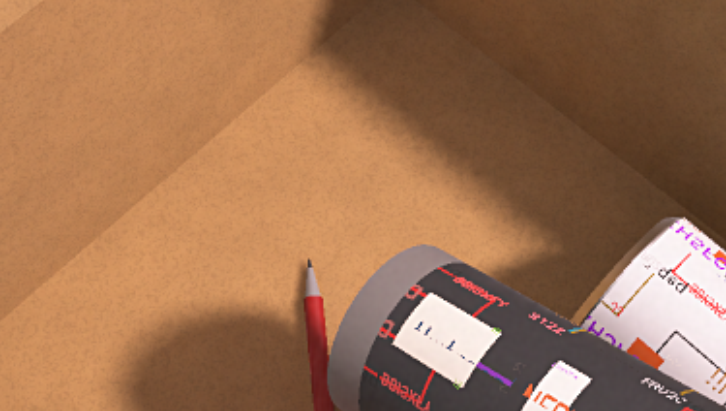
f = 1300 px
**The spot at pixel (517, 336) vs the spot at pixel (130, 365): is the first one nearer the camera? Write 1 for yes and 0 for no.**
1

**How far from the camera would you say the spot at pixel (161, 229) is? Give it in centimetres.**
Roughly 59.7 centimetres from the viewpoint.

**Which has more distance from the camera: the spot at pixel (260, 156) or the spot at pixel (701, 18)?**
The farther one is the spot at pixel (260, 156).

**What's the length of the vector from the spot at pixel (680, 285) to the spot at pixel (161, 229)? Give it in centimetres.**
I get 23.8 centimetres.

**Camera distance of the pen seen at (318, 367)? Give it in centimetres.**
Around 55.7 centimetres.

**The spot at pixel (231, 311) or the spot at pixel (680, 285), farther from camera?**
That's the spot at pixel (231, 311).

